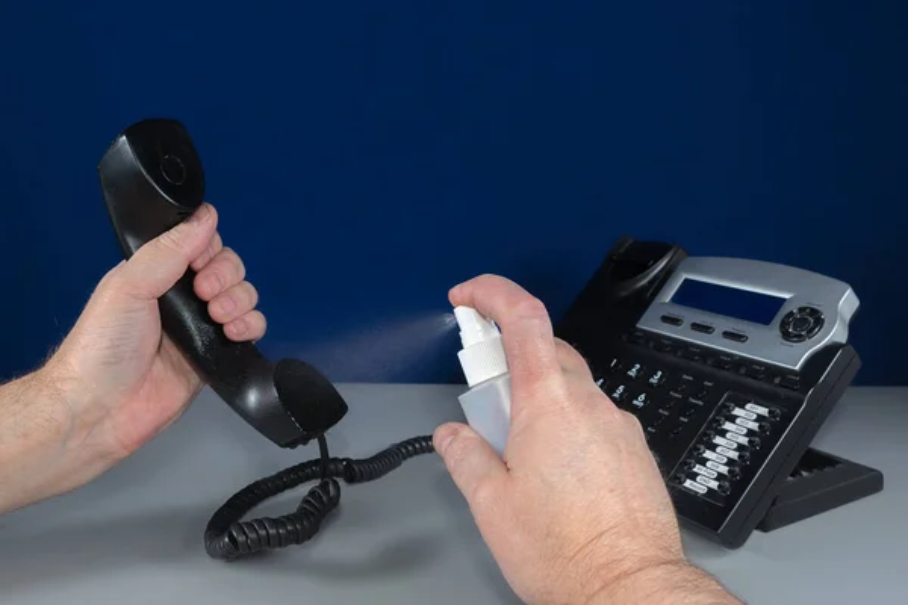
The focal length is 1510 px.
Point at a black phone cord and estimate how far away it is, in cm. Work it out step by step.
Position in the image: (307, 511)
Opposite edges: (205, 548), (429, 436)
Size in pixels = sqrt((429 - 205)^2 + (548 - 436)^2) = 250 px
Real size ≈ 16.0 cm
Distance = focal length * real size / size in pixels = 1510 * 16.0 / 250 = 96.6 cm
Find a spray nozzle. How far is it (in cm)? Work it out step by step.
Position in the image: (480, 347)
Opposite edges: (468, 307), (489, 378)
Size in pixels = sqrt((489 - 468)^2 + (378 - 307)^2) = 74 px
Real size ≈ 3.9 cm
Distance = focal length * real size / size in pixels = 1510 * 3.9 / 74 = 79.6 cm
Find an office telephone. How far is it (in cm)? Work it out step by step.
Position in the image: (725, 380)
Opposite edges: (616, 244), (828, 507)
Size in pixels = sqrt((828 - 616)^2 + (507 - 244)^2) = 338 px
Real size ≈ 22.0 cm
Distance = focal length * real size / size in pixels = 1510 * 22.0 / 338 = 98.3 cm
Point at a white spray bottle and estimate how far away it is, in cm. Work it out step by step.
Position in the image: (485, 377)
Opposite edges: (472, 309), (498, 454)
Size in pixels = sqrt((498 - 472)^2 + (454 - 309)^2) = 147 px
Real size ≈ 7.9 cm
Distance = focal length * real size / size in pixels = 1510 * 7.9 / 147 = 81.1 cm
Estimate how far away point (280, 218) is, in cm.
126.5
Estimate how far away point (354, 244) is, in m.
1.27
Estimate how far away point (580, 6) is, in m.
1.21
